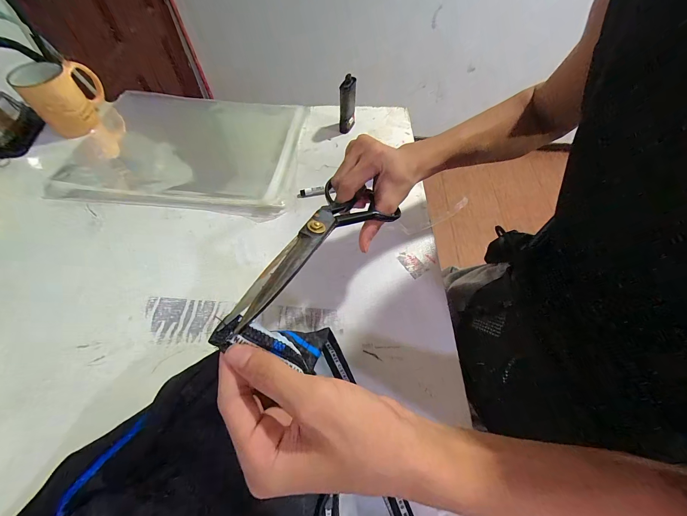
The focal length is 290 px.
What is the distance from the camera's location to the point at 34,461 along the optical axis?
289mm

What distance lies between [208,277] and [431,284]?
305 mm

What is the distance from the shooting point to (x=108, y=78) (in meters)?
1.086

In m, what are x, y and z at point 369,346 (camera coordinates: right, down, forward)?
(0.031, 0.108, 0.357)

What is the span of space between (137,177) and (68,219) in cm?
25.9

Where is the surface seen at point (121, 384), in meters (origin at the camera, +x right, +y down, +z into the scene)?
(-0.250, 0.143, 0.332)

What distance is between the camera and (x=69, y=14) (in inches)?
33.62

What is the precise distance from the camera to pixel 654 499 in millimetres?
181

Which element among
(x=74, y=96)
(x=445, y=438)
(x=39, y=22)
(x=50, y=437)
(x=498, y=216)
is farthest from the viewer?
(x=498, y=216)

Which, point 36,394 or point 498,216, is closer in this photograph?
point 36,394

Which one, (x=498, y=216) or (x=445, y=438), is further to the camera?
(x=498, y=216)

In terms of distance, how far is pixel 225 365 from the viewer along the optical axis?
16.6cm

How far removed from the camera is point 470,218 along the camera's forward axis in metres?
1.546

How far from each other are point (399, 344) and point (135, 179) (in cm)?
68.1

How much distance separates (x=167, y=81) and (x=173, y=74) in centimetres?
6.7

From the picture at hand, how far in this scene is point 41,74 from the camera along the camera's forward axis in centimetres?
47.5

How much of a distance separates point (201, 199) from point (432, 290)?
37.5 centimetres

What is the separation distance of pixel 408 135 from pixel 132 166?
0.603m

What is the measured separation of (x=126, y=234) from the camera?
439 millimetres

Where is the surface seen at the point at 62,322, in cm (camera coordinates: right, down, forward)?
(-35.0, 8.1, 36.7)

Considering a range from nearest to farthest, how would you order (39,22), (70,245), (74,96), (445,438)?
(445,438)
(70,245)
(74,96)
(39,22)

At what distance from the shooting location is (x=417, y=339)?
36.3 centimetres
